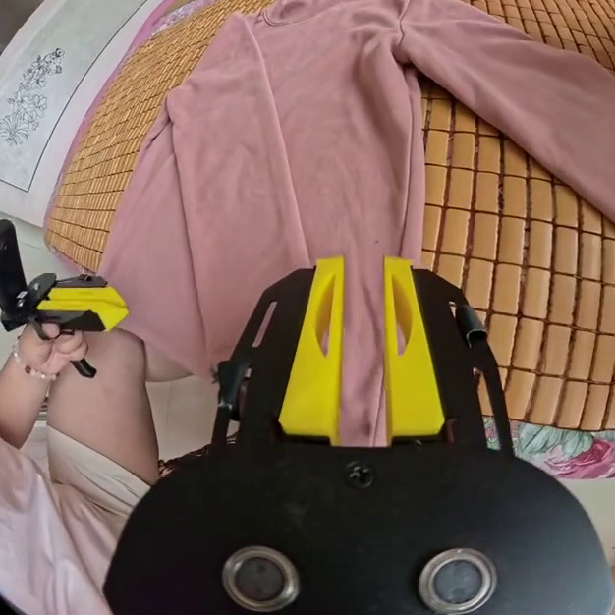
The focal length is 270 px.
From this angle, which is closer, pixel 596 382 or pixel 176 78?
pixel 596 382

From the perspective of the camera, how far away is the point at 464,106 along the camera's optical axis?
20.0 cm

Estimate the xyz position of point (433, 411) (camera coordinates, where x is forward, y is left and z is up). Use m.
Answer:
(0.062, -0.030, -0.027)

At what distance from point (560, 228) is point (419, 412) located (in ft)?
0.740

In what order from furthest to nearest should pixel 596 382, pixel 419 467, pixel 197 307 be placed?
pixel 197 307 → pixel 596 382 → pixel 419 467

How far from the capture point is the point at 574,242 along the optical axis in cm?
15.5

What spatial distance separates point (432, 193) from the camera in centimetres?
21.4

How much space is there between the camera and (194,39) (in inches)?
19.30

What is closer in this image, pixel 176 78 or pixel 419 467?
pixel 419 467

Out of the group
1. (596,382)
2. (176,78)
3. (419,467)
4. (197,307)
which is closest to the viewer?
(419,467)

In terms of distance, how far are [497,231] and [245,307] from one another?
0.253m

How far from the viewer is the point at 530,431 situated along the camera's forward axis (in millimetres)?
172

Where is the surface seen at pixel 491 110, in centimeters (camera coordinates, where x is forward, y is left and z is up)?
(17.8, -17.1, 18.5)

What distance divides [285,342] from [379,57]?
32.3cm

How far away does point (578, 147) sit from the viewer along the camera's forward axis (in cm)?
13.8

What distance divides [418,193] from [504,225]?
0.271ft

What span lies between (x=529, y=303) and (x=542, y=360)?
49 mm

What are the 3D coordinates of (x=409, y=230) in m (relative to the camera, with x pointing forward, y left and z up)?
(0.220, -0.087, 0.066)

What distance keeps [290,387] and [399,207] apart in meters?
0.204

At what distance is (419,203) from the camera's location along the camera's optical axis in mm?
216

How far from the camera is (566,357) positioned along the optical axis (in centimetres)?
15.8

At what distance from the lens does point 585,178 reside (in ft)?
0.456

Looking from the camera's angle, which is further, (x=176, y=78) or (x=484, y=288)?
(x=176, y=78)
